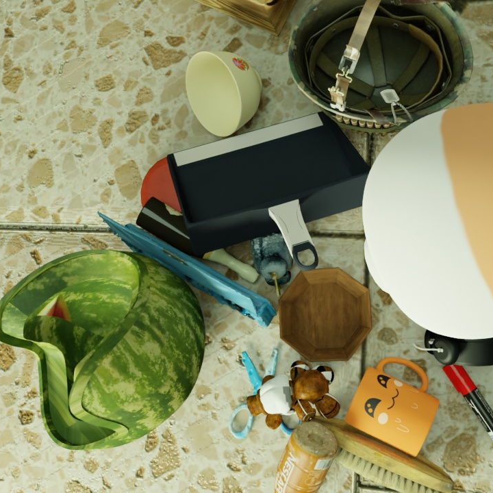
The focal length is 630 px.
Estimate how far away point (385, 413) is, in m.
0.762
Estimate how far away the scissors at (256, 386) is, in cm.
86.3
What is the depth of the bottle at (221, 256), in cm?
87.6
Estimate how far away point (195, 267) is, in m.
0.807
